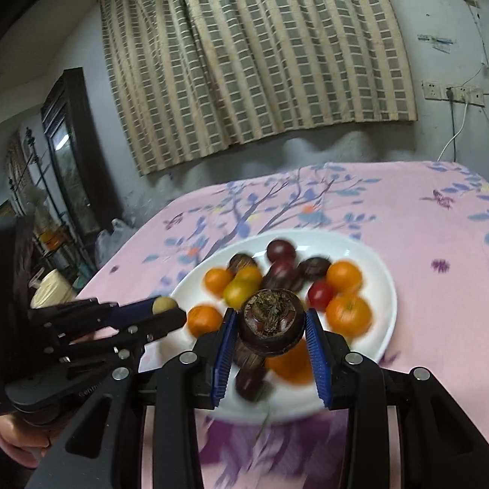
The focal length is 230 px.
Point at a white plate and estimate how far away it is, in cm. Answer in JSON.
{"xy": [288, 401], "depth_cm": 15.6}
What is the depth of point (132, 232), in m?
1.13
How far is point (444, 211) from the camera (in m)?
0.31
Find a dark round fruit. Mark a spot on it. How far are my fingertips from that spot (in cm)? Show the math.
Where the fingertips would meet: pixel (273, 320), depth: about 12.9 cm
Dark round fruit: pixel (280, 248), depth: about 28.4 cm
Forward = object depth - fingertip depth = 28.4 - 12.9 = 15.5 cm
Right of the fingertips: about 0.9 cm
Down from the fingertips: about -4.6 cm
Total distance = sqrt(forward^2 + right^2 + down^2) = sqrt(15.5^2 + 0.9^2 + (-4.6)^2) = 16.2 cm
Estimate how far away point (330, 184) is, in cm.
47.6
